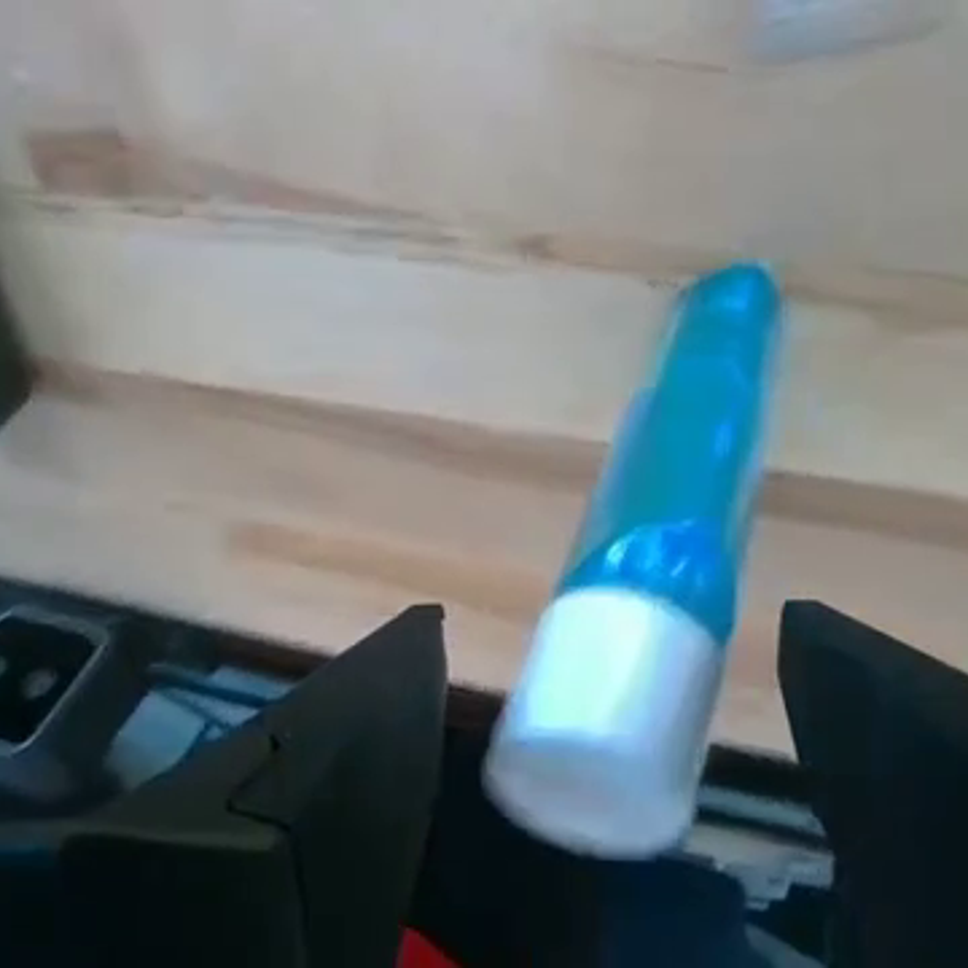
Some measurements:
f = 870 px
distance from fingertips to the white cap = 2.9 cm
